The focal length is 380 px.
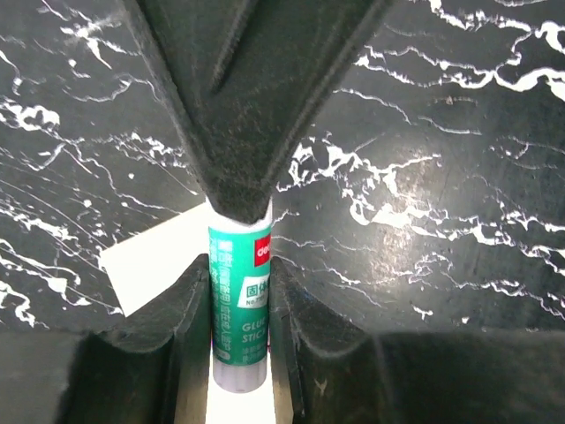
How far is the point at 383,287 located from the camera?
334 millimetres

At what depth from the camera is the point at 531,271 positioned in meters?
0.336

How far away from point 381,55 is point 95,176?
28.2cm

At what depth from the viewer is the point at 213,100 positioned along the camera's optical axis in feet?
0.255

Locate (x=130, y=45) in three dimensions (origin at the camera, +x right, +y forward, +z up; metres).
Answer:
(-0.144, 0.348, 0.158)

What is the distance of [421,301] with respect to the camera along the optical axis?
33.4 cm

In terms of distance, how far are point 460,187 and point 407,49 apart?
0.130m

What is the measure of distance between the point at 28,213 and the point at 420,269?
0.360 meters

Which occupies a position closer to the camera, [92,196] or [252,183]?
[252,183]

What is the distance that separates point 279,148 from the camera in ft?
0.280

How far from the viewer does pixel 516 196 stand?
0.340 meters

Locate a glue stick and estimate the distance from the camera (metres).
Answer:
[239,301], 0.115 metres

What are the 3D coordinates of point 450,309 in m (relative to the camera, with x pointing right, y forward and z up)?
(0.141, 0.334, -0.082)

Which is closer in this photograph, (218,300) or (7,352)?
(7,352)

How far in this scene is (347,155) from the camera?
13.46 inches

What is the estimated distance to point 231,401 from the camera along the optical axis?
327mm

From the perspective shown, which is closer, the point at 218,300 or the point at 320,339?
the point at 320,339

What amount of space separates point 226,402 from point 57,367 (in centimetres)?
33.4
